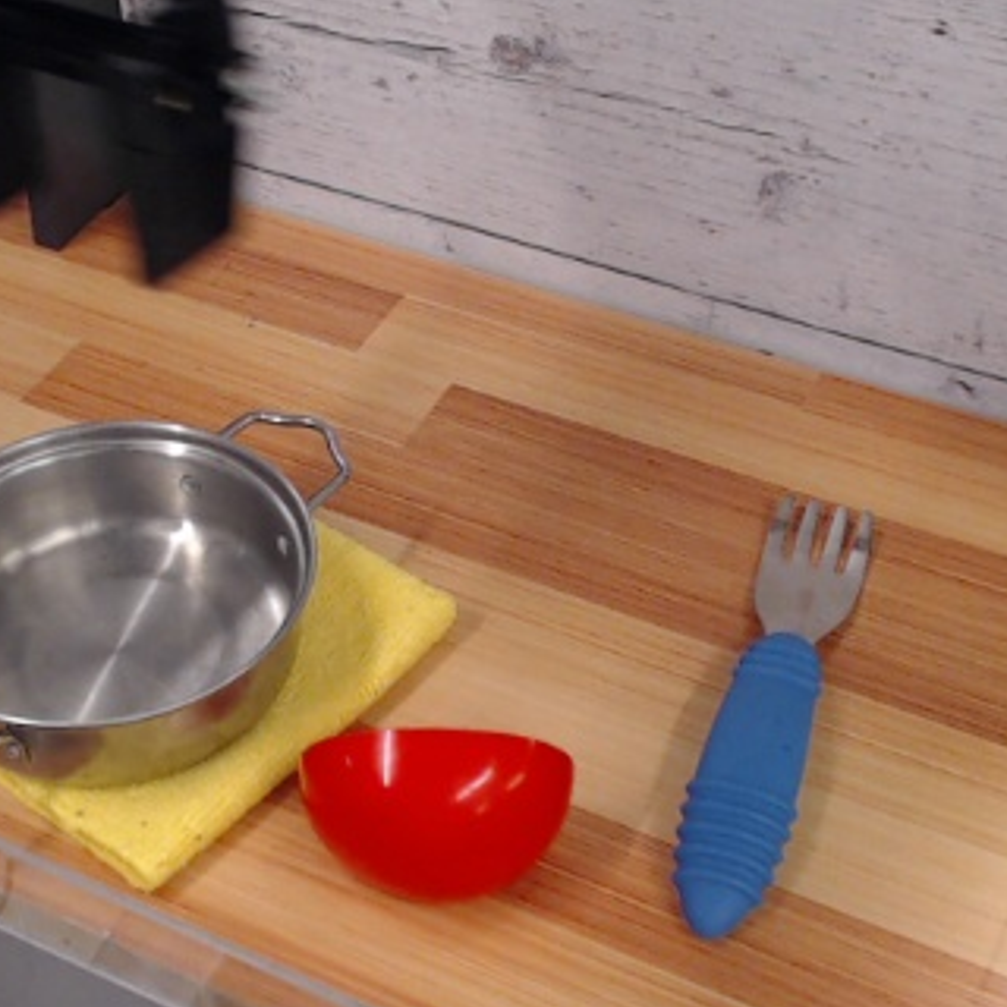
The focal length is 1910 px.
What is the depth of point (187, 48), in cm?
35.6
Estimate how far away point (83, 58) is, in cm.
37.4
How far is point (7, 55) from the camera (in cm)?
38.8
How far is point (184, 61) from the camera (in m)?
0.356
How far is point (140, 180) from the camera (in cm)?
37.1
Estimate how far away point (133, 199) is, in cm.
37.6
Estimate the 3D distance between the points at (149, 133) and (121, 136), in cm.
0.8
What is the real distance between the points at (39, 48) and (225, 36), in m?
0.049
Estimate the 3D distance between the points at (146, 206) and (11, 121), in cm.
6.2
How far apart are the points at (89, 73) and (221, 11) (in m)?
0.039
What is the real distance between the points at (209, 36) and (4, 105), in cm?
8.1
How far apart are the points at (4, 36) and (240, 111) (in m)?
0.059
